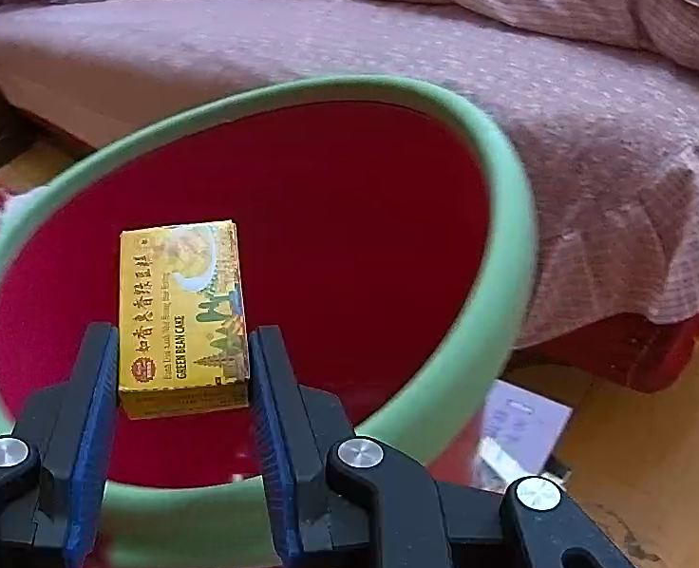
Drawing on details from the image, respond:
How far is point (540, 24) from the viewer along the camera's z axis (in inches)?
20.62

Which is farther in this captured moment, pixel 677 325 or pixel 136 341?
pixel 677 325

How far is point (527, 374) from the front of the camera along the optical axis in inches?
32.03

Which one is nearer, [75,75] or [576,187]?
[576,187]

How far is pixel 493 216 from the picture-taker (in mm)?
198

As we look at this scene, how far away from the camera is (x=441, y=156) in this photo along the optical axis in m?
0.261

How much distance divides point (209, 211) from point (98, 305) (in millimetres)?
86

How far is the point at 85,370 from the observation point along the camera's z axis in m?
0.096

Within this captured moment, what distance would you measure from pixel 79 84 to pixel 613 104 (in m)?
1.009

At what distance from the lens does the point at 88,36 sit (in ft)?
3.180

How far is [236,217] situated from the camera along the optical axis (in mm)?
346

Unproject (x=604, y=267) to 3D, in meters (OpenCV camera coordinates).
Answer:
(0.236, -0.007, 0.503)

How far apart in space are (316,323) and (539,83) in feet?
0.993

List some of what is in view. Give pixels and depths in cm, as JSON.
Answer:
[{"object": "red bin", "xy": [355, 224], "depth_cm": 33.7}, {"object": "small yellow green-bean-cake box", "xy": [181, 319], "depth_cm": 11.6}]

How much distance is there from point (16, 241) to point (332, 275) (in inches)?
7.48

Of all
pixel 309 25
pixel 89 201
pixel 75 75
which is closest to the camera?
pixel 89 201

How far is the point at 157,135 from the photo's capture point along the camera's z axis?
0.311 metres

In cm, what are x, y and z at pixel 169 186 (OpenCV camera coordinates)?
(-10.3, -5.6, 32.3)
